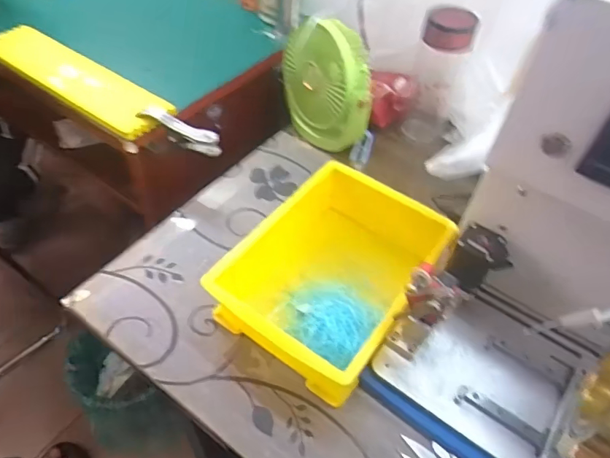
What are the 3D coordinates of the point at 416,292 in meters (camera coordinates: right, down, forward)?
(0.094, 0.054, 0.397)

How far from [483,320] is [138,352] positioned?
36.9 cm

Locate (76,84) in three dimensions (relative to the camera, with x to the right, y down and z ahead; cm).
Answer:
(-32.9, -20.8, 67.8)

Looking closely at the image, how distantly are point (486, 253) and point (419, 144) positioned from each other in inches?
13.99

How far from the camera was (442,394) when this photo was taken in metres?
0.461

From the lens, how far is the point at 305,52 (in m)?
0.660

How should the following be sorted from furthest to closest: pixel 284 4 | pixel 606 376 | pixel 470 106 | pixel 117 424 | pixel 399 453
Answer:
1. pixel 117 424
2. pixel 284 4
3. pixel 470 106
4. pixel 399 453
5. pixel 606 376

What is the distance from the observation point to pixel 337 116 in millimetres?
659

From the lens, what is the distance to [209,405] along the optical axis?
464 mm

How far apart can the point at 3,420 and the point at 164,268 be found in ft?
2.831

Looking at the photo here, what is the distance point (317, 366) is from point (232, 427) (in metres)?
0.107

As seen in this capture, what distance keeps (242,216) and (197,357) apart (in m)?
0.207

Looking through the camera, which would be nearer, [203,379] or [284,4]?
[203,379]

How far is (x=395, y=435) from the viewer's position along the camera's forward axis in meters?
0.452

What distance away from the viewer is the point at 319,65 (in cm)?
65.6

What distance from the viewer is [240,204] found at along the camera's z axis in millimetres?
637

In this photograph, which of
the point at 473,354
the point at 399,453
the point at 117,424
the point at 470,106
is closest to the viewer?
the point at 399,453

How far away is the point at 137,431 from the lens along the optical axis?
877 mm

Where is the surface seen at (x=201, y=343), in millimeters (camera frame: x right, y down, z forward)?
(-112, 124, 506)

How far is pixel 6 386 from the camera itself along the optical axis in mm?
1128

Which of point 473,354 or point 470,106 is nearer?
point 473,354

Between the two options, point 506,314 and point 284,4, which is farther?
point 284,4

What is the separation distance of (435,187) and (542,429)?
1.349 feet
